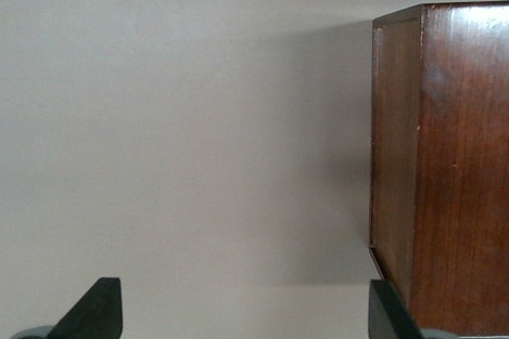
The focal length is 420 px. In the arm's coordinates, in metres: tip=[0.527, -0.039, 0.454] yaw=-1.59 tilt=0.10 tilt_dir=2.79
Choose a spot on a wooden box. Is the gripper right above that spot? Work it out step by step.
Wooden box: at (493, 94)
Where the gripper would land: (274, 129)
Gap right in the picture ≈ 0.211 m
Gap up in the picture ≈ 0.062 m
Picture right, in the arm's axes = (cos(yaw), sin(yaw)) = (cos(-1.59), sin(-1.59)) = (-0.019, -1.000)
Picture up, in the arm's axes = (-sin(yaw), cos(yaw)) = (1.000, -0.019)
Move = gap right * picture right + gap up * picture up = 0.211 * (-0.019, -1.000) + 0.062 * (1.000, -0.019) = (0.058, -0.212) m
Target = tip + move = (0.527, -0.039) + (0.058, -0.212) = (0.585, -0.251) m
Length of the move = sqrt(0.058^2 + (-0.212)^2) = 0.220 m
Lined up (within 0.02 m)? 0.220 >= 0.02, so no
